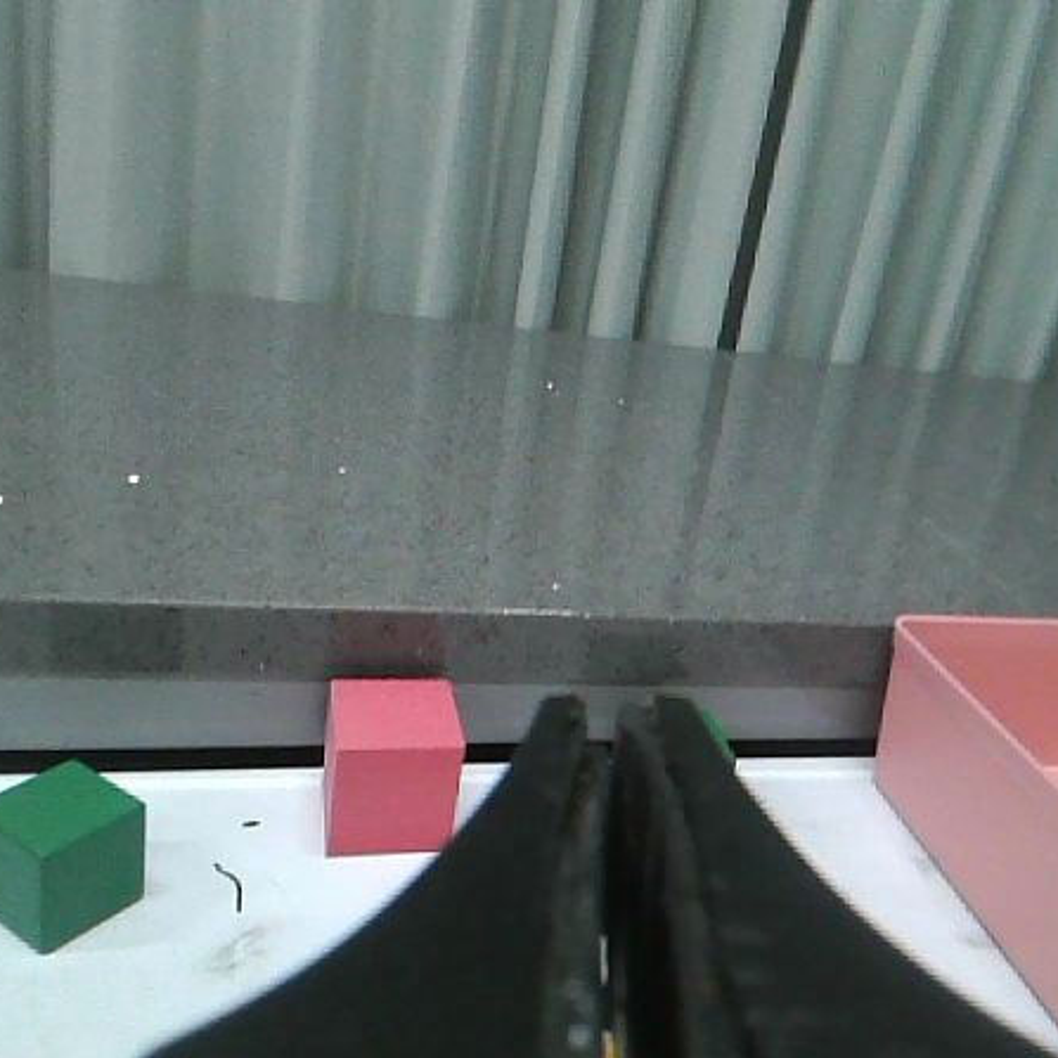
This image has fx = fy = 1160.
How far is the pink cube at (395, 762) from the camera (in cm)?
56.0
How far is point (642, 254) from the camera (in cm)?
121.0
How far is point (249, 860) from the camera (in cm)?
54.3
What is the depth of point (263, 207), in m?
1.089
